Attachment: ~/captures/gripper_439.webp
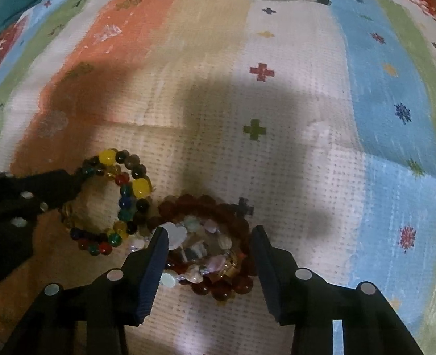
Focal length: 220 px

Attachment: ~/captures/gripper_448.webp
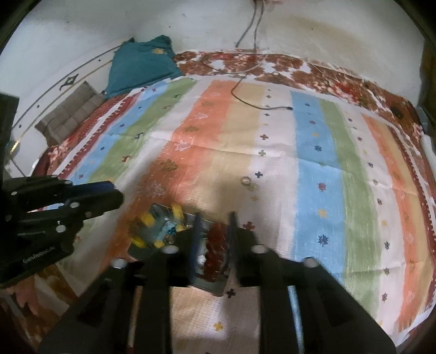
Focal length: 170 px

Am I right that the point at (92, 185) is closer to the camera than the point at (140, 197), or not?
Yes.

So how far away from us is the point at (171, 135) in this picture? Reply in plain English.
Depth: 421 mm.

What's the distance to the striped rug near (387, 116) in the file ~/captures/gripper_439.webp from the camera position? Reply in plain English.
The camera is 152 mm from the striped rug near (387, 116) in the file ~/captures/gripper_439.webp.

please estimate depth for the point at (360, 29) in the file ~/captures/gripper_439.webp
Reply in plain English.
190 mm from the camera.

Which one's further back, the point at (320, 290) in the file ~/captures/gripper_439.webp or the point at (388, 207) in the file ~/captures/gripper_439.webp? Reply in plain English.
The point at (388, 207) in the file ~/captures/gripper_439.webp, I'd say.

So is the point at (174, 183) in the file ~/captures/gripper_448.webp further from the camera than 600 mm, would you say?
No.

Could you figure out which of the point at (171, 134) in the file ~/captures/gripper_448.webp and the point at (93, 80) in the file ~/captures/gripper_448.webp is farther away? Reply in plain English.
That would be the point at (93, 80) in the file ~/captures/gripper_448.webp.

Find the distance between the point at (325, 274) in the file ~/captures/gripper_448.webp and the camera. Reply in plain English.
It's about 57 mm away.

